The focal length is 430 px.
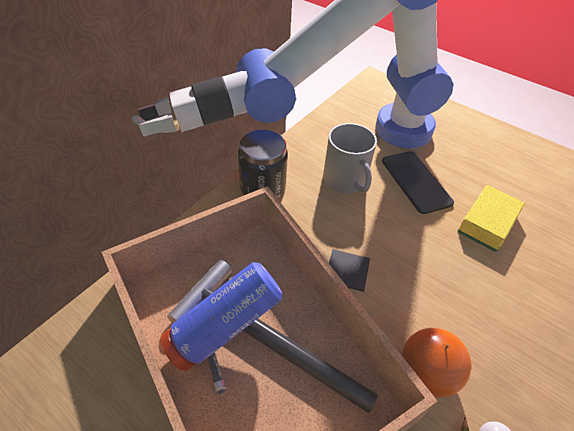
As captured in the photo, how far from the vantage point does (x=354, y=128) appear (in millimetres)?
773

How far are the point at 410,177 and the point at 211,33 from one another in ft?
1.735

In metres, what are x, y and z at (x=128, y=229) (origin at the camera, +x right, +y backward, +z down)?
(-0.381, -1.035, 0.034)

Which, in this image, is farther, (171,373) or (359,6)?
(359,6)

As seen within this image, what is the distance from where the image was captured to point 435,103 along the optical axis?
807mm

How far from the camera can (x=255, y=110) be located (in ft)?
2.467

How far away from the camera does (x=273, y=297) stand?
523mm

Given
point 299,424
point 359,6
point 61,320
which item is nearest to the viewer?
point 299,424

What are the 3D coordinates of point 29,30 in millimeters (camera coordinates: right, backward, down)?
(-381, -637, -273)

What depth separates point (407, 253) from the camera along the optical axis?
2.302ft

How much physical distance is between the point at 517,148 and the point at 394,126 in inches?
10.47

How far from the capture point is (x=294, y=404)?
538 millimetres

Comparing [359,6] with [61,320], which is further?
[359,6]

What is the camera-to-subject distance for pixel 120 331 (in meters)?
0.593

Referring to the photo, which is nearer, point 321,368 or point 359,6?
point 321,368

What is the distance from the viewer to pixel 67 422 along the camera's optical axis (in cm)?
51.6

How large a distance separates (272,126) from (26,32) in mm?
788

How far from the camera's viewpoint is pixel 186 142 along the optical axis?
3.457 ft

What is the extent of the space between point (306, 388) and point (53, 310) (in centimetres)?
68.6

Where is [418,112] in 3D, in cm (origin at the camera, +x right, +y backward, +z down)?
(24.9, -81.5, -19.4)

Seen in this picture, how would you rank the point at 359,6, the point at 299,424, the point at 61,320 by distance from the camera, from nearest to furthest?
the point at 299,424, the point at 61,320, the point at 359,6

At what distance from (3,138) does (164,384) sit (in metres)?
0.488

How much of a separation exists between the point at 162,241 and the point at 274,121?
0.992ft
